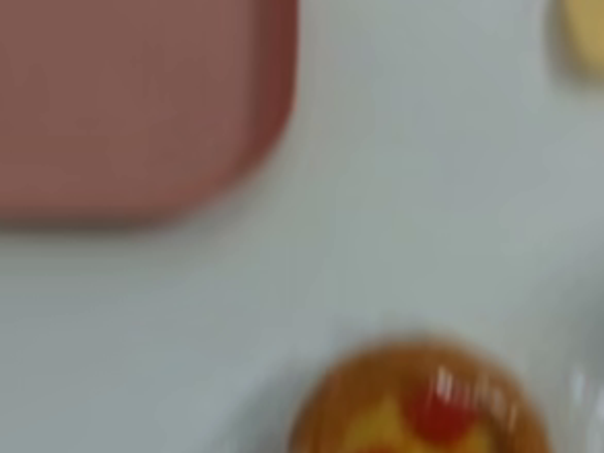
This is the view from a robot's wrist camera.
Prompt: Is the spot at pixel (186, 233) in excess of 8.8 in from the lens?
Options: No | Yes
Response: Yes

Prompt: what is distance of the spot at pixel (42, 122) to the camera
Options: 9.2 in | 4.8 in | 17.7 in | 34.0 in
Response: 17.7 in

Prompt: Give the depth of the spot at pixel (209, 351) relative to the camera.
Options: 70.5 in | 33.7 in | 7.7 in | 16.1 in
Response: 16.1 in

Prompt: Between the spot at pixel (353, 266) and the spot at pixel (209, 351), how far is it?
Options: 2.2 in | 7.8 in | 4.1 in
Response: 2.2 in

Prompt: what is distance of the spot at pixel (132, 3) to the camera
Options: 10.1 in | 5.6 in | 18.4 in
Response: 18.4 in

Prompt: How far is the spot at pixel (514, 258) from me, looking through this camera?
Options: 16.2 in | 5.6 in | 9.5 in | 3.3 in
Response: 16.2 in

